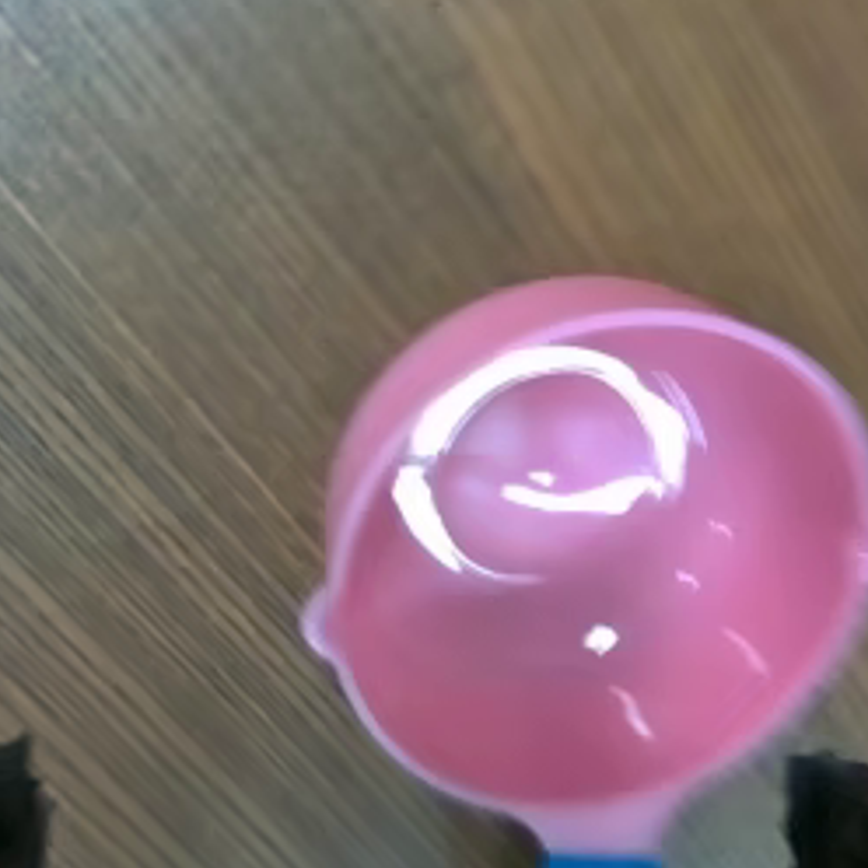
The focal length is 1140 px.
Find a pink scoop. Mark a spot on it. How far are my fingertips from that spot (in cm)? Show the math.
Where the fingertips would meet: pixel (428, 817), depth ≈ 9.5 cm
Pink scoop: pixel (621, 547), depth ≈ 17.2 cm
Ahead = object depth - fingertip depth = 17.2 - 9.5 = 7.7 cm
Right of the fingertips ≈ 2.8 cm
Down from the fingertips ≈ -1.4 cm
Straight-line distance = √(ahead² + right² + down²) = √(7.7² + 2.8² + (-1.4)²) = 8.3 cm
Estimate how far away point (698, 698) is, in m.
0.164
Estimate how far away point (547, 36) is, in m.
0.173
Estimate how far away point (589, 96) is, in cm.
17.6
